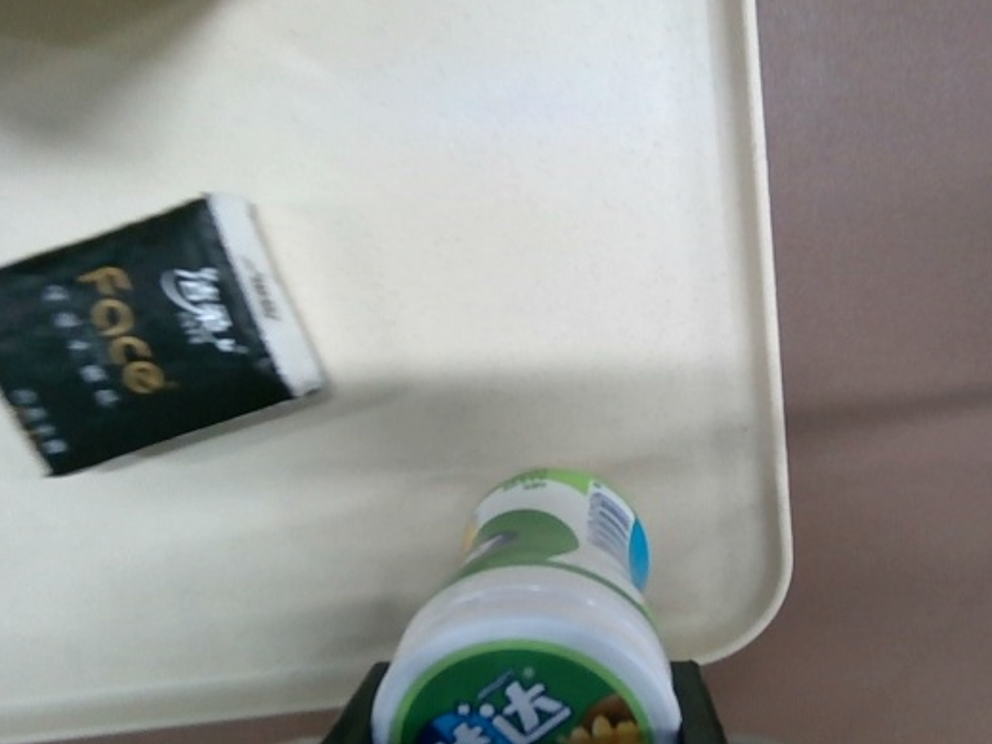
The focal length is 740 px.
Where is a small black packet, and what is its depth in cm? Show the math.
Position in the image: (140, 358)
Edge pixels: (105, 232), (175, 439)
Size in the image = √((175 - 105)² + (439 - 232)²) = 219 px
Real size ≈ 5.2 cm
Depth = focal length · real size / size in the image = 740 · 5.2 / 219 = 17.6 cm
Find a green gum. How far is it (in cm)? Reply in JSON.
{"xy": [530, 733], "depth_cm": 12.6}
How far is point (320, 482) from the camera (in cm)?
22.2
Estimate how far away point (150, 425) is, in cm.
18.8
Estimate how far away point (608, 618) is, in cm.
12.7
